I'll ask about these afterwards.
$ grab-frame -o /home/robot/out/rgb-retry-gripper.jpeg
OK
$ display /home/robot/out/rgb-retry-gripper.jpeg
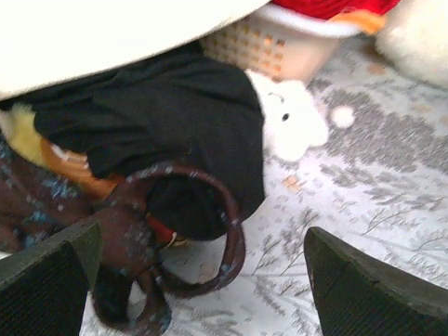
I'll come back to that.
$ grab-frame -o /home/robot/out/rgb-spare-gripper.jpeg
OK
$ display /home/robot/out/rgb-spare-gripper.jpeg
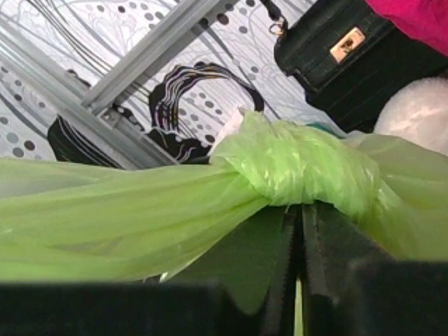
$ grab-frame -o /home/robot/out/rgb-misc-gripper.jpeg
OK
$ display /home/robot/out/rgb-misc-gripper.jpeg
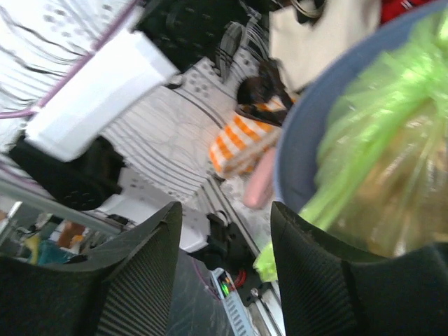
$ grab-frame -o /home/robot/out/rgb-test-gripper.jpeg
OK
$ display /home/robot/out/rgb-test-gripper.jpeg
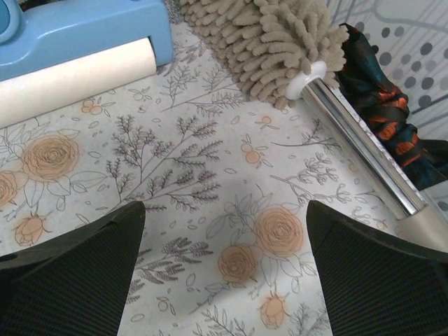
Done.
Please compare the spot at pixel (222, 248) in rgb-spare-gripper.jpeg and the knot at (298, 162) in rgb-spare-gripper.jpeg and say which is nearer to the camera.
the spot at pixel (222, 248) in rgb-spare-gripper.jpeg
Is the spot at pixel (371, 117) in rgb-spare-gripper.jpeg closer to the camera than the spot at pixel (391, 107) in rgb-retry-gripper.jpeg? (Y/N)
N
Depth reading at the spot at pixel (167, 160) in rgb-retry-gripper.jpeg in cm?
about 21.6 centimetres
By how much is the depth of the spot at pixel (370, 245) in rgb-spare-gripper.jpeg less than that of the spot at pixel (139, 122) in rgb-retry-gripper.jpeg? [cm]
11.9 centimetres
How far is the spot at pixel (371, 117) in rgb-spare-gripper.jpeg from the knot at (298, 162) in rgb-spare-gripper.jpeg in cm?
about 51.3 centimetres
